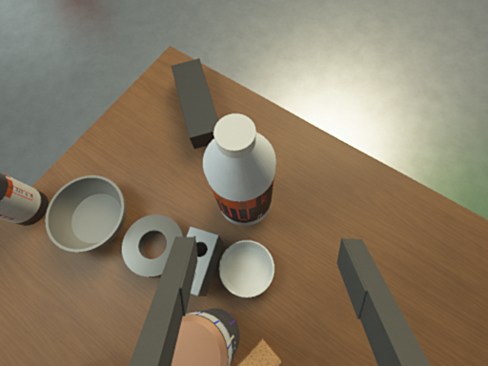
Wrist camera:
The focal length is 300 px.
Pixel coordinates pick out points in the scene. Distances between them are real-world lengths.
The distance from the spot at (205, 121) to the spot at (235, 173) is 6.3 inches.
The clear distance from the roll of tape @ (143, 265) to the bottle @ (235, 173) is 2.0 inches.
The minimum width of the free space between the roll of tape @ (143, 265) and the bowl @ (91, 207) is 0.3 inches.
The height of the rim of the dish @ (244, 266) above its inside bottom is 0.5 inches.
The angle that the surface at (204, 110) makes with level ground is 0 deg.
